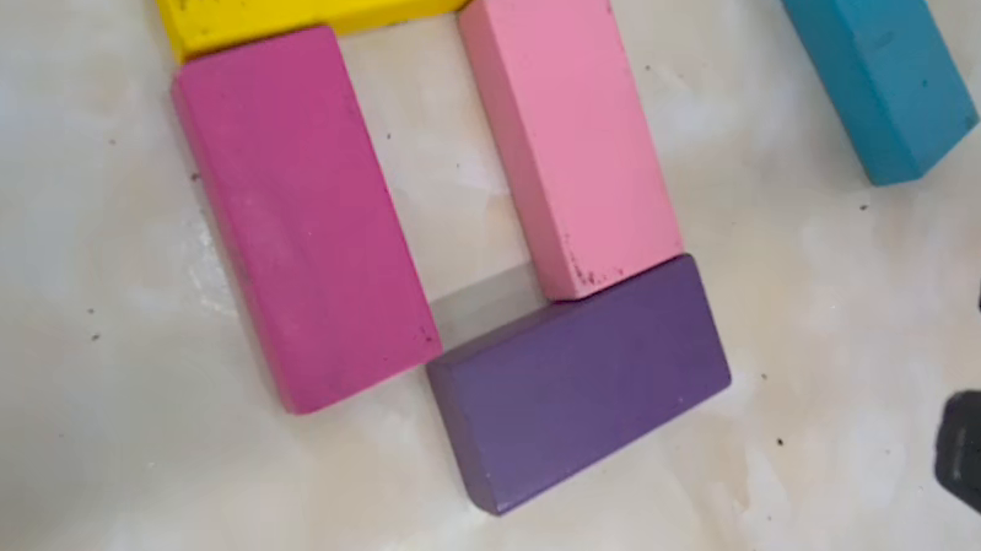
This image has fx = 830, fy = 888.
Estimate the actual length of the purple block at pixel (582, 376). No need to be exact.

6 cm.

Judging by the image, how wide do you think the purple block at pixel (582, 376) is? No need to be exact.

3 cm.

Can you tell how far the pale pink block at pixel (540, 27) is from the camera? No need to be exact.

16 cm.

